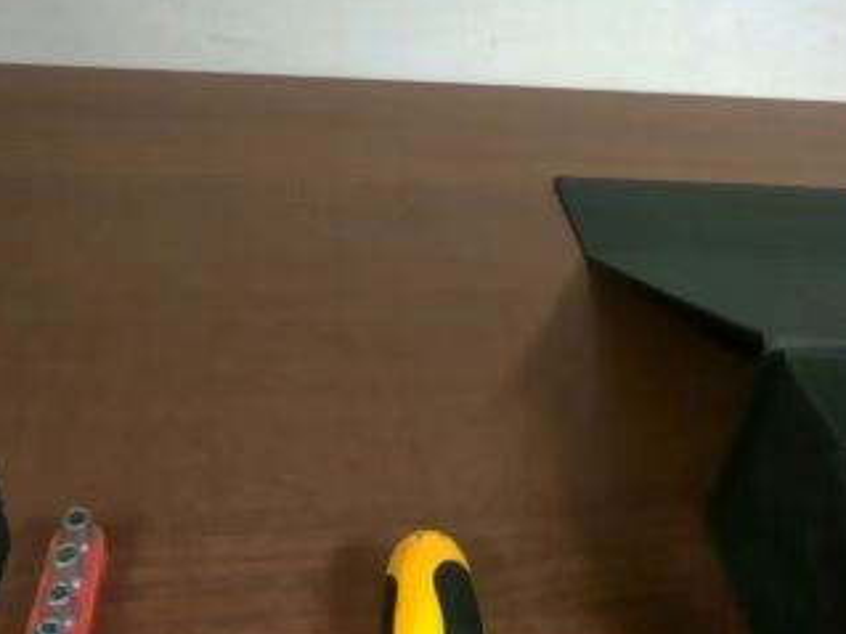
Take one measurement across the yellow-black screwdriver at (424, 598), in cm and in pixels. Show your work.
True size ≈ 2.6 cm
Edge pixels: (385, 598), (476, 598)
Apparent size = 476 - 385 = 91 px
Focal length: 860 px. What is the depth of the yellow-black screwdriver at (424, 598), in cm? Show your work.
Depth = focal length · true size / apparent size = 860 · 2.6 / 91 = 24.6 cm
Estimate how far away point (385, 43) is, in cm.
62.5
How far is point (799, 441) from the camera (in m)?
0.264
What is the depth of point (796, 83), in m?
0.678
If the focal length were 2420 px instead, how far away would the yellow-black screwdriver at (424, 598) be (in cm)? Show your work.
Depth = focal length · true size / apparent size = 2420 · 2.6 / 91 = 69.1 cm
